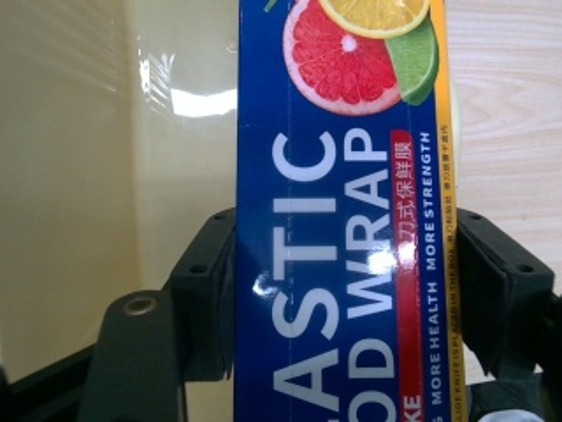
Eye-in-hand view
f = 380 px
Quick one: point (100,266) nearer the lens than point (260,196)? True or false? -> false
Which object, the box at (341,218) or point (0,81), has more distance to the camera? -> point (0,81)
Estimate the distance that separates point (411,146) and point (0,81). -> 13 centimeters
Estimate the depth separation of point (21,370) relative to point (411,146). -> 5 centimeters
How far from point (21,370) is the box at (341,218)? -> 13 centimeters
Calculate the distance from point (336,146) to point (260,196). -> 2 centimeters
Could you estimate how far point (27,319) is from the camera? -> 14 centimeters
